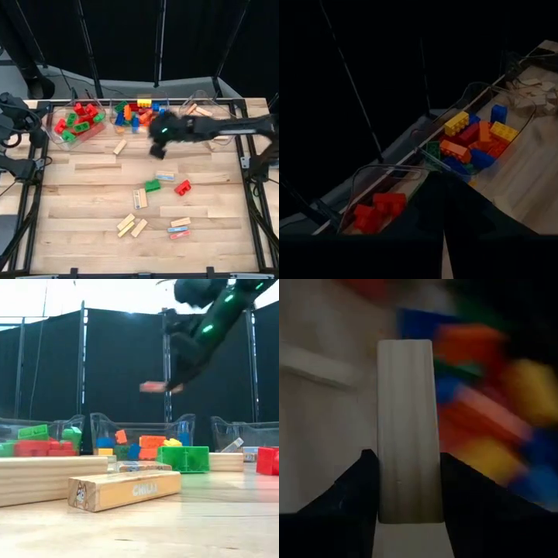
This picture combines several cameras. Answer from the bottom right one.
Question: I'm about to grab the tan wooden bar at (405, 426). How wide is it? A rough figure will do.
Answer: approx. 24 mm

Question: Quick one: depth of the tan wooden bar at (405, 426)? A rough figure will do.
Answer: approx. 98 mm

Question: In the real world, how long is the tan wooden bar at (405, 426)? A rough figure will do.
Answer: approx. 76 mm

